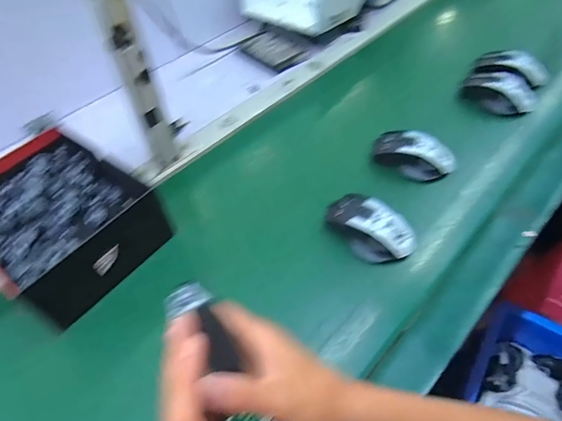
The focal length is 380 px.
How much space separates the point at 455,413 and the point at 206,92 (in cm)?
63.2

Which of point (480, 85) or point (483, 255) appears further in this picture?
point (480, 85)

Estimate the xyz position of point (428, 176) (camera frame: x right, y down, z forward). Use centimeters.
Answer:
(21.4, -5.0, 56.7)

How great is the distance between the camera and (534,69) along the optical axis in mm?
686

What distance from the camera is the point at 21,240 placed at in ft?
1.60

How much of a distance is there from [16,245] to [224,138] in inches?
13.61

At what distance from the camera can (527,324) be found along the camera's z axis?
771 mm

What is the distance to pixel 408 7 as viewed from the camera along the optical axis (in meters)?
0.95

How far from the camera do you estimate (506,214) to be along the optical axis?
506mm

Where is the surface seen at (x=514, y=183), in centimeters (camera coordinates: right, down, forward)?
(31.6, -3.7, 53.5)

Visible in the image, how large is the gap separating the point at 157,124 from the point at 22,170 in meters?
0.21

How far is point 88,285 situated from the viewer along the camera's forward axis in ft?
1.42

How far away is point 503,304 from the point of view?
0.77m

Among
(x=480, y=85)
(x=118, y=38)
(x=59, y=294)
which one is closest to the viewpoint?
(x=59, y=294)

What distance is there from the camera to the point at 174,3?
81.5 cm

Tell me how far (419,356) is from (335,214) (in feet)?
0.63

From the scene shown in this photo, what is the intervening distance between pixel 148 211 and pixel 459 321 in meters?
0.39

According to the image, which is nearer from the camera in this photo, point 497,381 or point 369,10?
point 497,381

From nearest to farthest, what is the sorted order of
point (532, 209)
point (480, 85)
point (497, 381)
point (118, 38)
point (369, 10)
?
1. point (118, 38)
2. point (532, 209)
3. point (480, 85)
4. point (497, 381)
5. point (369, 10)

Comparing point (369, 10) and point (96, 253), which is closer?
point (96, 253)

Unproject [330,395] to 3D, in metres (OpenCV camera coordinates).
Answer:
(0.036, 0.135, 0.280)

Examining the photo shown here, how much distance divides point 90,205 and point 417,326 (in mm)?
470

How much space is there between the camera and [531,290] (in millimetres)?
1128
